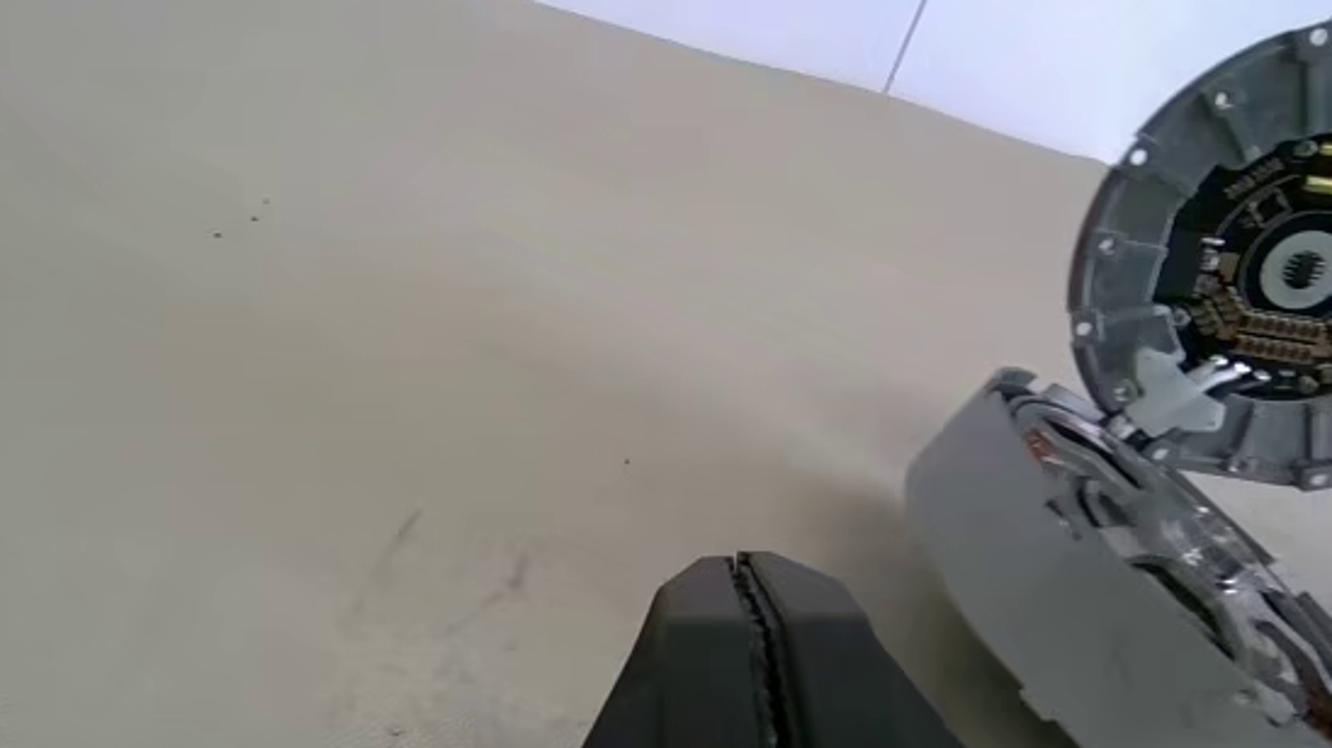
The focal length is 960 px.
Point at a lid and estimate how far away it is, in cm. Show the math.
Location: (1240, 319)
Edge pixels: (1239, 54), (1239, 474)
Size in the image = 474 − 54 = 420 px
Physical size ≈ 7.5 cm
Depth = focal length × physical size ÷ size in the image = 960 × 7.5 ÷ 420 = 17.1 cm
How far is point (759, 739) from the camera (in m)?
0.066
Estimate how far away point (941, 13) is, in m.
0.644
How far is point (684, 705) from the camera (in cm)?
6.8
